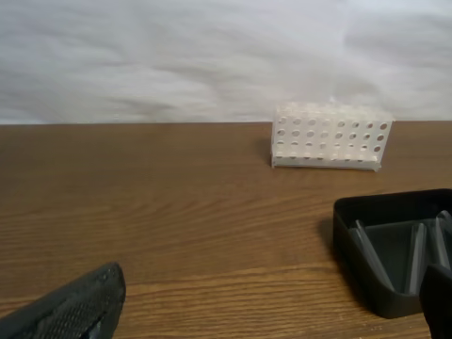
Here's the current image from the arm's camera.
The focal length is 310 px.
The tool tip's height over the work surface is 0.172 metres.
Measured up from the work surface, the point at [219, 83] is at 0.080 metres.
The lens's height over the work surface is 0.253 metres.
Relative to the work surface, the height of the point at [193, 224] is 0.000 metres.
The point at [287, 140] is 0.046 metres above the work surface.
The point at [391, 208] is 0.029 metres above the work surface.
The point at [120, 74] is 0.095 metres above the work surface.
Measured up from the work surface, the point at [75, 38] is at 0.153 metres.
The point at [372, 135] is 0.056 metres above the work surface.
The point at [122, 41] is 0.151 metres above the work surface.
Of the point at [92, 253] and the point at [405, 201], the point at [405, 201] is higher.
